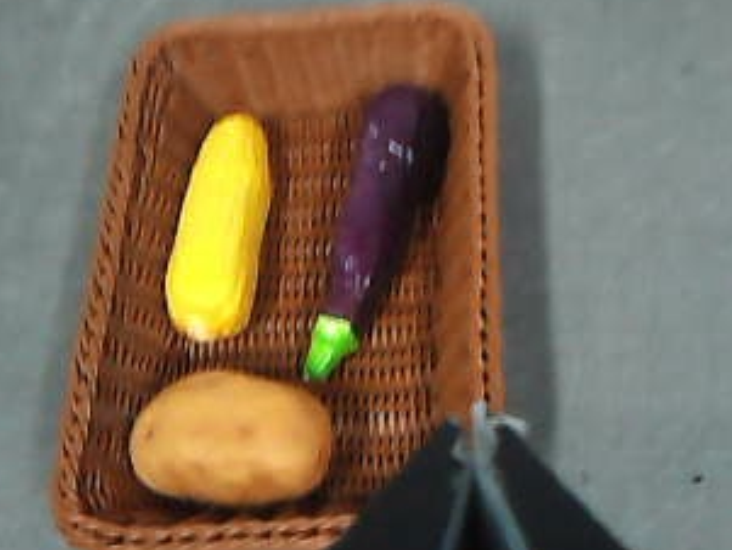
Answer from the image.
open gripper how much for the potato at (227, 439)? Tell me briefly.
From the image, the width of the potato at (227, 439) is estimated at 0.057 metres.
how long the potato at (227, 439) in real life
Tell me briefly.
Judging from the image, the potato at (227, 439) is about 0.085 metres long.
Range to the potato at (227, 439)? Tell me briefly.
The camera is separated from the potato at (227, 439) by 0.468 metres.
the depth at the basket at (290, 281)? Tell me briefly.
Seen from the camera, the basket at (290, 281) lies at a depth of 0.569 metres.
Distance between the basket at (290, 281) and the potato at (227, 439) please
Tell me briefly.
The straight-line distance between the basket at (290, 281) and the potato at (227, 439) is 0.119 metres.
